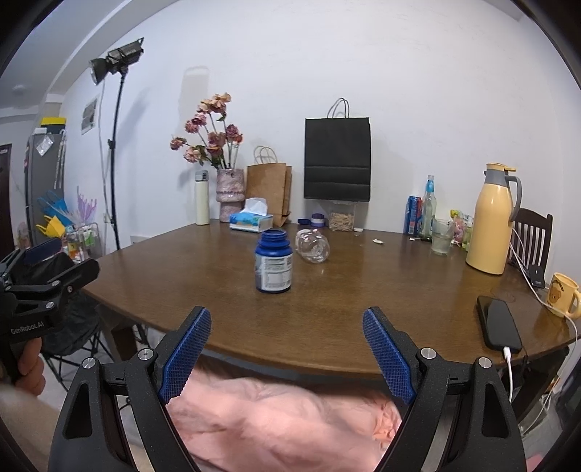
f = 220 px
If the cup and the blue bottle at pixel 273,253 swapped places, which one would move leftward in the picture, the cup or the blue bottle at pixel 273,253? the cup
If the cup got shoved away from the blue bottle at pixel 273,253, would it move to the right from the camera's view? yes
If a radar at the camera scanned the scene, which of the blue bottle at pixel 273,253 or the cup would give the longer echo delay? the cup
If depth is the z coordinate along the optical axis, pointing away from the lens, is the depth of the cup higher than that of the blue bottle at pixel 273,253? yes
